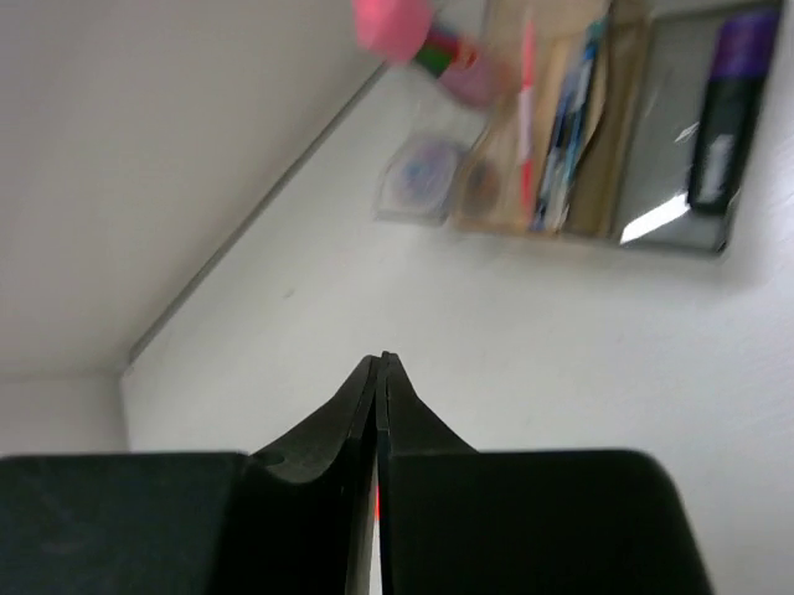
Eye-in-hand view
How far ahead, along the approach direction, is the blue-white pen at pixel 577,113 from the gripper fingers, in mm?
Approximately 226 mm.
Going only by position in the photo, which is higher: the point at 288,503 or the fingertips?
The fingertips.
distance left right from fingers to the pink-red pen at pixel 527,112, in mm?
Right 95 mm.
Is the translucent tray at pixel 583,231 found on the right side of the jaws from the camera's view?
Yep.
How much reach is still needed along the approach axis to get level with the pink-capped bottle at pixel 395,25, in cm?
Approximately 23.0 cm.
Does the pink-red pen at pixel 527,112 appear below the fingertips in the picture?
Nope.
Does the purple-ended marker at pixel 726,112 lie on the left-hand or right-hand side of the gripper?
Right.
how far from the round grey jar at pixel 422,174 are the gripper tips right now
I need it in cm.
Approximately 23.7 cm.
